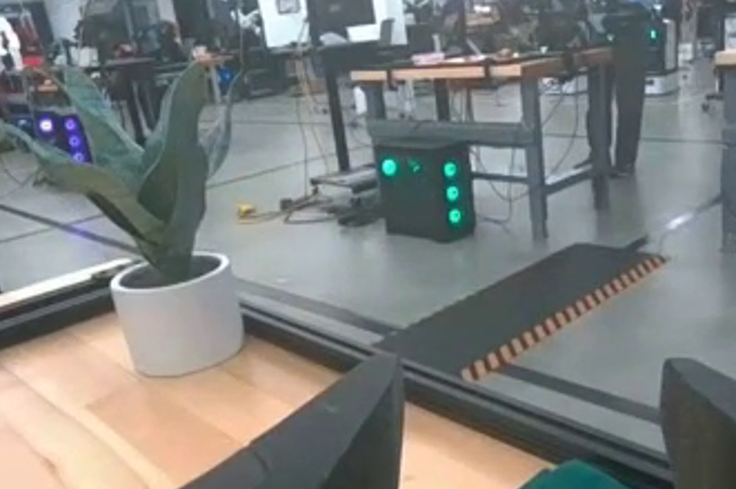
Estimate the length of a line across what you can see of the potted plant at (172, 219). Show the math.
Physical size ≈ 24.8 cm
Opposite edges: (71, 70), (242, 322)
Size in pixels = sqrt((242 - 71)^2 + (322 - 70)^2) = 305 px
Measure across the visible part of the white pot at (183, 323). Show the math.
Physical size ≈ 9.0 cm
Opposite edges: (123, 327), (238, 304)
Size in pixels = sqrt((238 - 123)^2 + (327 - 304)^2) = 117 px
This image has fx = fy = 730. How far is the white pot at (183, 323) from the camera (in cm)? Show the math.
Depth = focal length * physical size / size in pixels = 730 * 9.0 / 117 = 56.2 cm
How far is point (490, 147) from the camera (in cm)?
397.1
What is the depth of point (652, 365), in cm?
235.5
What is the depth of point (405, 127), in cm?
401.8
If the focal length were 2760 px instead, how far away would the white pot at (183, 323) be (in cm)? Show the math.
Depth = focal length * physical size / size in pixels = 2760 * 9.0 / 117 = 212.3 cm
